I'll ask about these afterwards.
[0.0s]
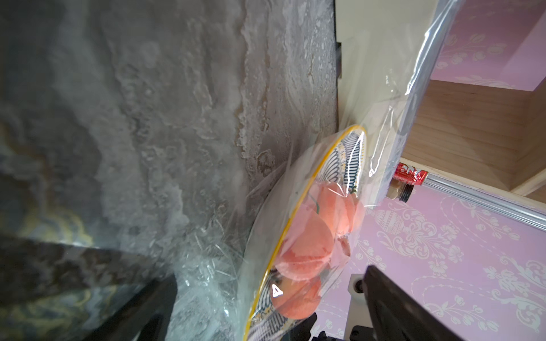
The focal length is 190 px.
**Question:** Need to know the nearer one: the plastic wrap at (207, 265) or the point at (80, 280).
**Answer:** the point at (80, 280)

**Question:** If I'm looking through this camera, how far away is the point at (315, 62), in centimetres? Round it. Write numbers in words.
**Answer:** fourteen centimetres

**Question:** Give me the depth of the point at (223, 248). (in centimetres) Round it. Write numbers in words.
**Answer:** twelve centimetres

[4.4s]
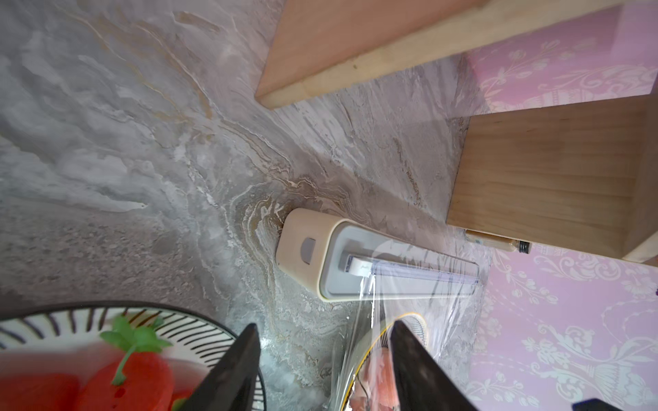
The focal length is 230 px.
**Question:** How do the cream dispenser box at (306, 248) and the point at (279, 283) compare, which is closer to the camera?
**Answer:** the cream dispenser box at (306, 248)

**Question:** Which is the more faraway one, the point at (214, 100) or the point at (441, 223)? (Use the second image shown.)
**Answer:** the point at (441, 223)

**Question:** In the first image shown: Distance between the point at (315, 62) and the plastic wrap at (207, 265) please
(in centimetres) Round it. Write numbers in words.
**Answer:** fifteen centimetres

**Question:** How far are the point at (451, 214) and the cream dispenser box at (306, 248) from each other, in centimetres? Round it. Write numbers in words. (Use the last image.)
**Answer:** thirty-five centimetres

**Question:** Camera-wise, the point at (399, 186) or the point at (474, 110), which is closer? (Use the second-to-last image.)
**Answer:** the point at (474, 110)

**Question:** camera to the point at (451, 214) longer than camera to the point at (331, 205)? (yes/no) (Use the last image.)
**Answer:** yes

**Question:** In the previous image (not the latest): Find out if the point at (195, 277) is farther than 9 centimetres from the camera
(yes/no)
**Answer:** yes

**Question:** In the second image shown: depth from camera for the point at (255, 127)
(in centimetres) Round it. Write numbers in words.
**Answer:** seventeen centimetres

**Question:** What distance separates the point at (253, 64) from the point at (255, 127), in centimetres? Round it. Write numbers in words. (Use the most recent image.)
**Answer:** four centimetres

